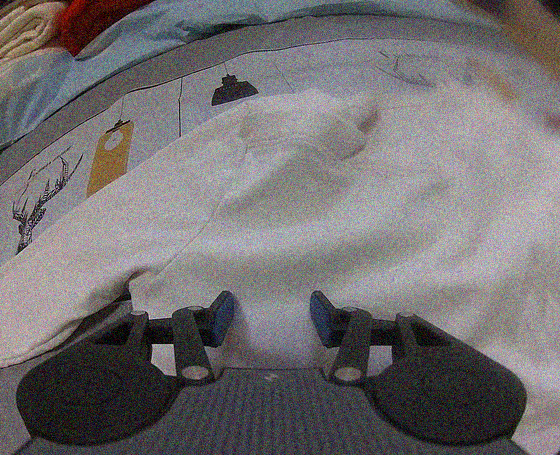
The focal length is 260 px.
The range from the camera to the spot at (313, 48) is 33.0 cm.
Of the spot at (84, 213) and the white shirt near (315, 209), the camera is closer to the white shirt near (315, 209).
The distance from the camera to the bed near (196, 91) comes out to 30.4 cm.
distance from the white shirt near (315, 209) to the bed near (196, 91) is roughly 24.4 cm
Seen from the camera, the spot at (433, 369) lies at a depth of 5.5 cm.
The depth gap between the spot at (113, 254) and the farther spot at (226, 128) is 3.8 cm.
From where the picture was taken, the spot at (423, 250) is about 16.7 cm away.
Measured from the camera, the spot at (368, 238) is 18.1 cm away.
